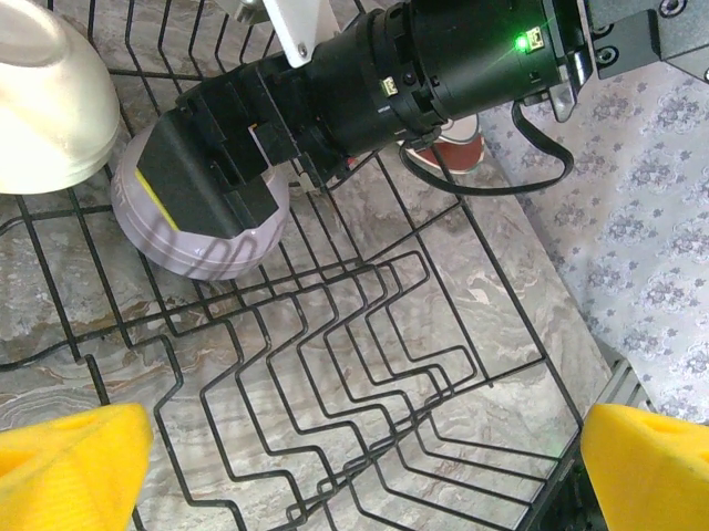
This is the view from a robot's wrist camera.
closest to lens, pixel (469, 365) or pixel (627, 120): pixel (469, 365)
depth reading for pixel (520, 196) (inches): 30
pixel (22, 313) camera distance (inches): 9
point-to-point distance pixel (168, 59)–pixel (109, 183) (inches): 6
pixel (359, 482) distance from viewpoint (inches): 13
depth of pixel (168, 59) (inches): 15
